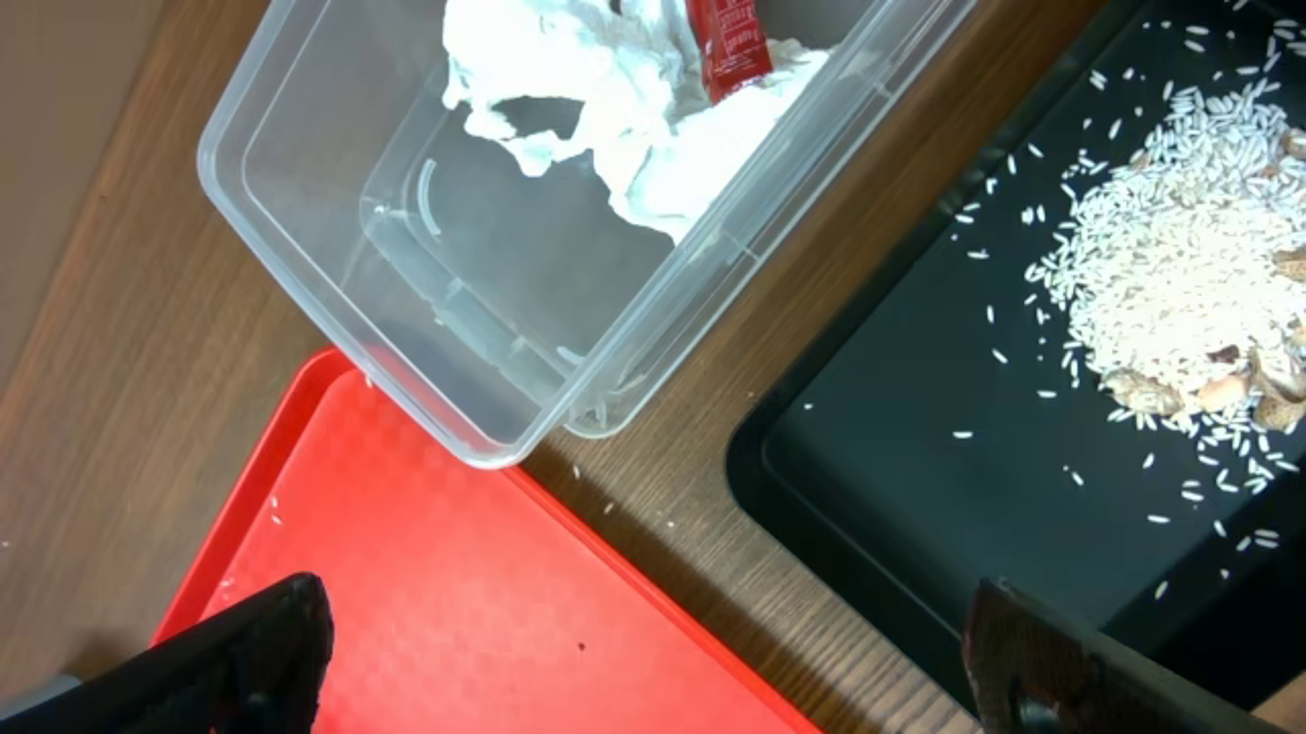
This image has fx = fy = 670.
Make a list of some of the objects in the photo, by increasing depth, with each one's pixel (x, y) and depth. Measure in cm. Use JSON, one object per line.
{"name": "brown food scrap", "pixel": [1290, 264], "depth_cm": 23.1}
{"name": "brown food scrap", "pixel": [1272, 412], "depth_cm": 23.7}
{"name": "brown food scrap", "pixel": [1219, 394], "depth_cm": 24.1}
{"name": "white rice pile", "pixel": [1166, 274], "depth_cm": 24.4}
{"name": "brown food scrap", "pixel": [1133, 390], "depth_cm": 25.0}
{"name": "red sauce packet", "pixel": [729, 33], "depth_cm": 25.3}
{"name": "black tray", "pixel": [935, 439], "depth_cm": 27.5}
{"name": "clear plastic container", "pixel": [500, 308], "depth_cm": 33.1}
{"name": "red plastic tray", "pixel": [464, 598], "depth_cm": 35.1}

